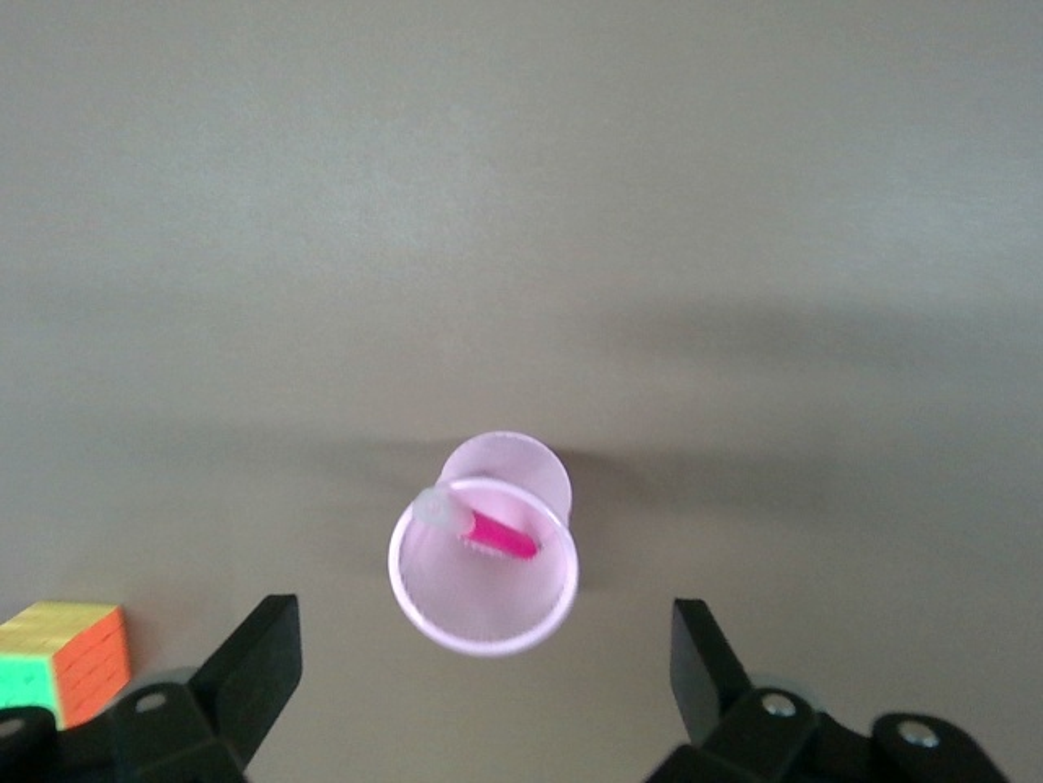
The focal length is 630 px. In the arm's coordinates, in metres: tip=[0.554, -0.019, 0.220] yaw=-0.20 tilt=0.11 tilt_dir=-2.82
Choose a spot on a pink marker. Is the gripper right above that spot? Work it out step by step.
Pink marker: at (435, 506)
Going straight down, the gripper lands at: (534, 481)
Offset right in the picture: about -0.042 m
Offset up in the picture: about -0.003 m
Picture right, in the arm's axes = (cos(yaw), sin(yaw)) = (cos(-0.20), sin(-0.20)) = (0.980, -0.199)
Picture up, in the arm's axes = (-sin(yaw), cos(yaw)) = (0.199, 0.980)
Move = offset right * picture right + offset up * picture up = -0.042 * (0.980, -0.199) + (-0.003) * (0.199, 0.980) = (-0.042, 0.005) m
Target = tip + move = (0.554, -0.019) + (-0.042, 0.005) = (0.512, -0.014) m
Length of the move = sqrt((-0.042)^2 + 0.005^2) = 0.042 m
Lined up (within 0.02 m)? 0.042 >= 0.02, so no
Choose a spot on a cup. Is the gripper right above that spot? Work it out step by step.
Cup: at (483, 604)
Going straight down, the gripper lands at: (534, 481)
Offset right in the picture: about -0.031 m
Offset up in the picture: about -0.074 m
Picture right, in the arm's axes = (cos(yaw), sin(yaw)) = (cos(-0.20), sin(-0.20)) = (0.980, -0.199)
Picture up, in the arm's axes = (-sin(yaw), cos(yaw)) = (0.199, 0.980)
Move = offset right * picture right + offset up * picture up = -0.031 * (0.980, -0.199) + (-0.074) * (0.199, 0.980) = (-0.045, -0.066) m
Target = tip + move = (0.554, -0.019) + (-0.045, -0.066) = (0.509, -0.085) m
Length of the move = sqrt((-0.045)^2 + (-0.066)^2) = 0.080 m
Lined up (within 0.02 m)? 0.080 >= 0.02, so no
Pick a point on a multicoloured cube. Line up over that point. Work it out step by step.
Multicoloured cube: at (62, 651)
Going straight down, the gripper lands at: (534, 481)
Offset right in the picture: about -0.294 m
Offset up in the picture: about -0.116 m
Picture right, in the arm's axes = (cos(yaw), sin(yaw)) = (cos(-0.20), sin(-0.20)) = (0.980, -0.199)
Picture up, in the arm's axes = (-sin(yaw), cos(yaw)) = (0.199, 0.980)
Move = offset right * picture right + offset up * picture up = -0.294 * (0.980, -0.199) + (-0.116) * (0.199, 0.980) = (-0.311, -0.055) m
Target = tip + move = (0.554, -0.019) + (-0.311, -0.055) = (0.243, -0.074) m
Length of the move = sqrt((-0.311)^2 + (-0.055)^2) = 0.316 m
Lined up already (within 0.02 m)? 0.316 >= 0.02, so no
